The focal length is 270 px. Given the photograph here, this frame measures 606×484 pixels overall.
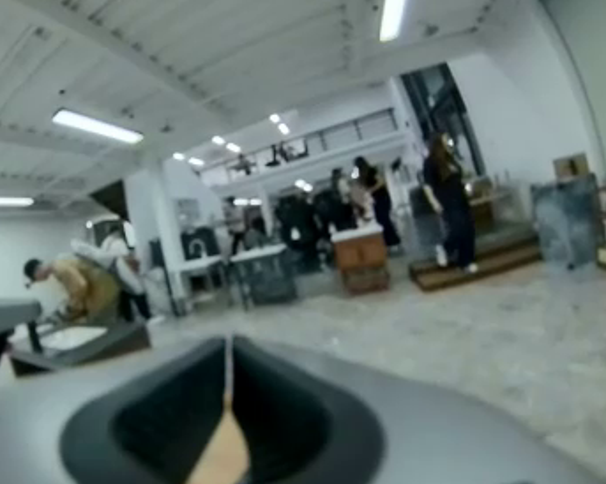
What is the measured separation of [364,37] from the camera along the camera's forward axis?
2472 millimetres

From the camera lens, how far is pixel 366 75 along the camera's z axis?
321.8 cm

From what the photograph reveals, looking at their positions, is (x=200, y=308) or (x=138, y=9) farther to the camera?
(x=200, y=308)

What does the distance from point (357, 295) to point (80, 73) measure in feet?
12.733

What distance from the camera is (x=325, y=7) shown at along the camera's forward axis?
1962 mm

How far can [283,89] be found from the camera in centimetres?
333.7

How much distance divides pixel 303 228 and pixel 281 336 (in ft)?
6.305

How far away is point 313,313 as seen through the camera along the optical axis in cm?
314.7

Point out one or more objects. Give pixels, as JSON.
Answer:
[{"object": "table", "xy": [218, 463]}]

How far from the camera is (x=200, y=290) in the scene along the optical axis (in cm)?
419.8

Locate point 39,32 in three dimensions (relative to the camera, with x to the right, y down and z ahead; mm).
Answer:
(-1778, -1501, 923)

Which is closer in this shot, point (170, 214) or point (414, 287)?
point (414, 287)

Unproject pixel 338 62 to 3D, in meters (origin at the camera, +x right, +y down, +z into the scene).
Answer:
(0.564, -2.269, 3.059)

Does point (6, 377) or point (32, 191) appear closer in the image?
point (6, 377)

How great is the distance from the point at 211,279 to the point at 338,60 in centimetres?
347.8

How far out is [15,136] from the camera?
1.734 meters

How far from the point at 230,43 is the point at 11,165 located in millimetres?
3792

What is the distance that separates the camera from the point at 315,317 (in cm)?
301.9
